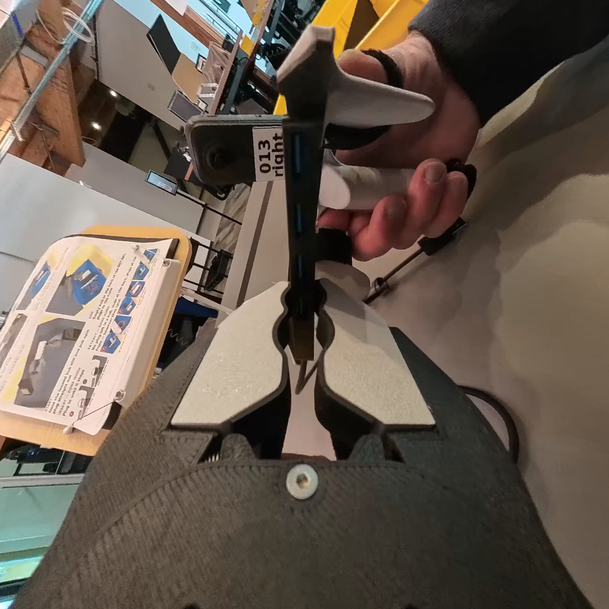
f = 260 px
Input: I want to know how far pixel (21, 302) is from the camera.
Output: Looks like 0.455 metres.
Input: So how far away from us is pixel (451, 41) in this picture?
Output: Looks like 0.147 metres.
Input: Is the camera more than 0.62 metres away from the board seen at (82, 326)? (yes/no)
Output: No
Input: Check which of pixel (461, 392) and pixel (233, 168) is farther from the camera.
Output: Pixel (233, 168) is deeper.
Input: Who's closer to the camera, pixel (538, 140) or pixel (385, 213)?
Output: Pixel (385, 213) is in front.
Input: Let me know the depth of pixel (346, 329).
Output: I'd say 0.092 metres.
